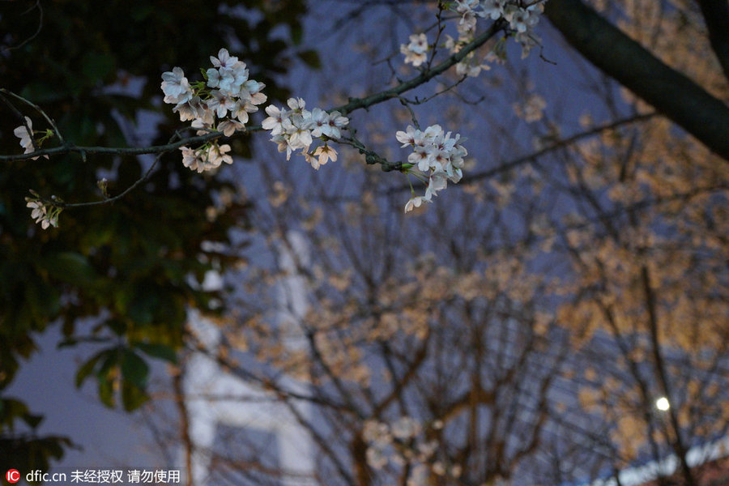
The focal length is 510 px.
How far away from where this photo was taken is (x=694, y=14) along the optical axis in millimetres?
1684

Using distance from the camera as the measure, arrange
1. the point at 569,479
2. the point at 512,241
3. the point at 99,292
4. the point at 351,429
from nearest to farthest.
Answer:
the point at 99,292 → the point at 569,479 → the point at 351,429 → the point at 512,241

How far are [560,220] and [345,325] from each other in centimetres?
152

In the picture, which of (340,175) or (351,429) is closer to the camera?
(351,429)

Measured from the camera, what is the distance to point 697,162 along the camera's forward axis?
3.13 m

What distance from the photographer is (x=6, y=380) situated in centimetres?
135

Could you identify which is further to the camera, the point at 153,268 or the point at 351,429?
the point at 351,429

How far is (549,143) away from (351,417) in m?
1.52

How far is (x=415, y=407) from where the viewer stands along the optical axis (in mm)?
2617

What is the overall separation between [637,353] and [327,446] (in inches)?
60.3

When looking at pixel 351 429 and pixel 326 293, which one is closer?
pixel 351 429

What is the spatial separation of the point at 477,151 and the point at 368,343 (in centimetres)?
132

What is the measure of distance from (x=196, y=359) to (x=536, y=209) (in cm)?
219

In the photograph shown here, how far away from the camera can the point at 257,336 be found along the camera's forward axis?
3086mm

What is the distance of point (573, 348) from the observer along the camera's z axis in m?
2.62

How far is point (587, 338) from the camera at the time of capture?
8.86 ft

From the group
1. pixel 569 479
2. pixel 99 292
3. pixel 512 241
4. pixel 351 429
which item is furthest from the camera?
pixel 512 241

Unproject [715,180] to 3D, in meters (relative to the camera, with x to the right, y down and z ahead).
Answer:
(1.99, -0.36, 2.92)

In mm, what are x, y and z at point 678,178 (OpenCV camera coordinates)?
(1855, -381, 3035)

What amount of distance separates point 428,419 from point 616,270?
65.0 inches

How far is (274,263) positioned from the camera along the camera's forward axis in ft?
8.92

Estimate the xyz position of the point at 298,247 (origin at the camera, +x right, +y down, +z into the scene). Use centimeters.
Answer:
(-39, 3, 302)

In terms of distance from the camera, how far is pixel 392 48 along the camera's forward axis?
6.11 feet
